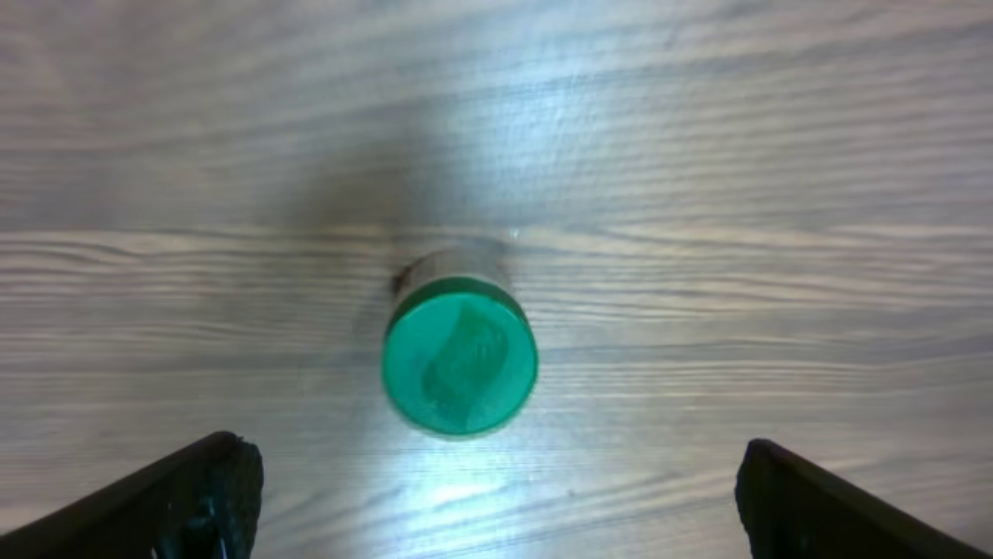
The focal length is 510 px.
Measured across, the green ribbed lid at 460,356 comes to 6.3 cm.
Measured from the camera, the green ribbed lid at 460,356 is 20.9 cm away.
